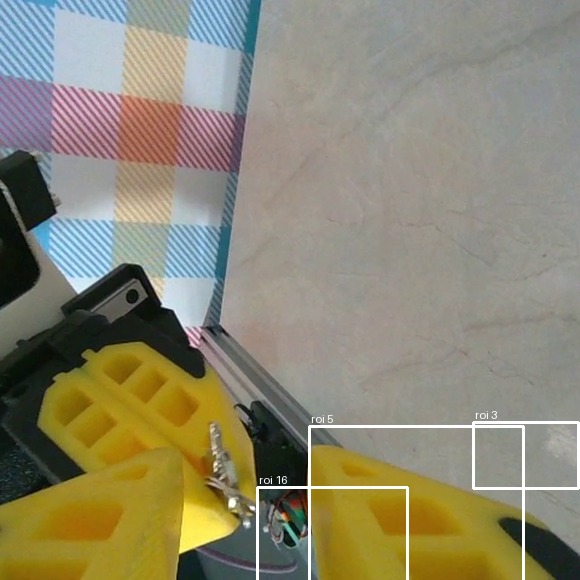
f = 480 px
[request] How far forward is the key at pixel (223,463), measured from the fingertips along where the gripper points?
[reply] 2.0cm
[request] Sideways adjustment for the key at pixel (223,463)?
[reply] Left: 0.5cm
